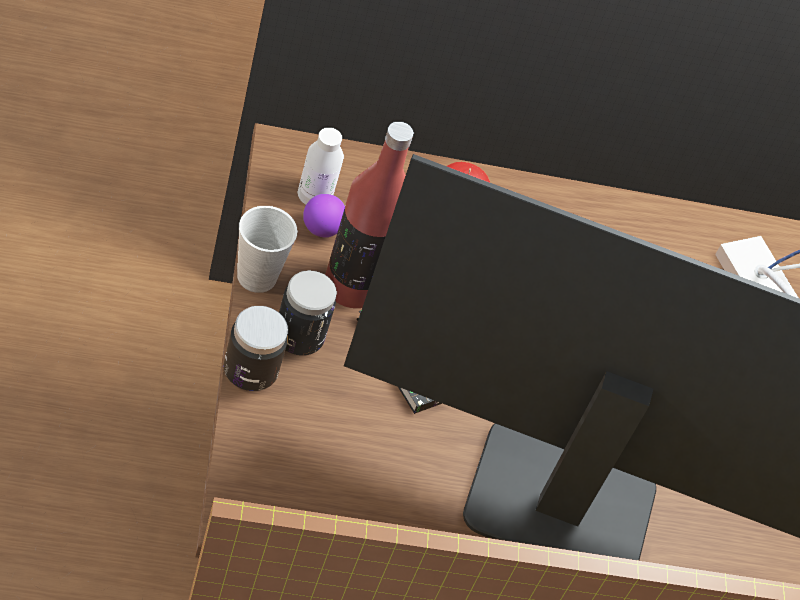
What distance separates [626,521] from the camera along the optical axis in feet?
7.029

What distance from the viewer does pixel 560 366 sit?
1.948m

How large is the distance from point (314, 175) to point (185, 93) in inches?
41.79

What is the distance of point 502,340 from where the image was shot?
194.4cm

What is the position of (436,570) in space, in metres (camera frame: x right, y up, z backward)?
(0.035, -0.260, -1.691)

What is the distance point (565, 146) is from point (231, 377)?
2.702 feet

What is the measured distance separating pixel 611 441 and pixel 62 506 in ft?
3.558

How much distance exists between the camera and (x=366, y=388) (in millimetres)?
2191

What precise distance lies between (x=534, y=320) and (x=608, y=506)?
35.5 centimetres

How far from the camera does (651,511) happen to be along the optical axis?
7.091ft

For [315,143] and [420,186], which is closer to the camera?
[420,186]

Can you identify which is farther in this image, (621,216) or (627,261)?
(621,216)

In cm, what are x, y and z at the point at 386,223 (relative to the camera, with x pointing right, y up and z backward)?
(-1.6, 9.2, -212.4)

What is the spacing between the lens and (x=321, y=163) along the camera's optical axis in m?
2.279

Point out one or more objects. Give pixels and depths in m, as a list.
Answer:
- bottle (368, 219): 2.120 m
- jar (256, 348): 2.079 m

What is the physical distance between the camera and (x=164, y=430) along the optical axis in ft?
9.356

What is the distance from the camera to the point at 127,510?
9.029ft

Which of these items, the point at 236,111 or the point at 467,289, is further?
the point at 236,111
